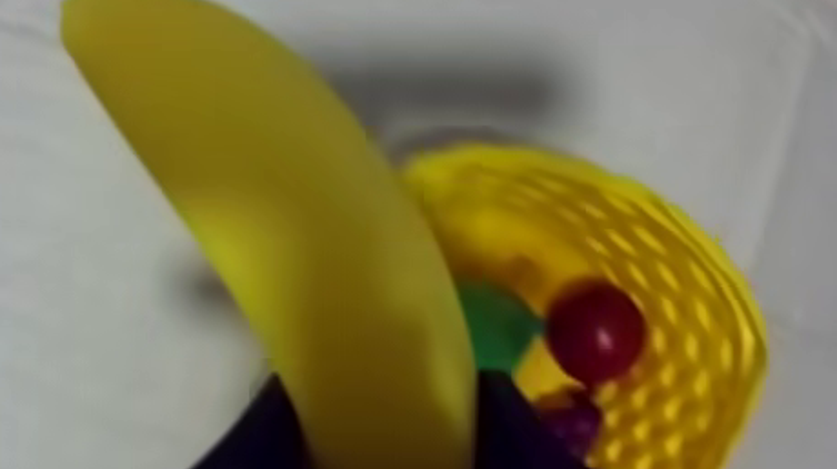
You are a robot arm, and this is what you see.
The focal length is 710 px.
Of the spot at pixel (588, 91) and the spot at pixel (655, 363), the spot at pixel (588, 91) is lower.
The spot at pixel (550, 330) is 2.6 centimeters above the work surface.
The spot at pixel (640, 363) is 3.0 centimeters above the work surface.
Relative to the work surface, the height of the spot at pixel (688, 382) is 5.7 centimeters.
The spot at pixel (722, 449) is 9.1 centimeters above the work surface.
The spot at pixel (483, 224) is 3.7 centimeters above the work surface.
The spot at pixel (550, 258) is 2.3 centimeters above the work surface.
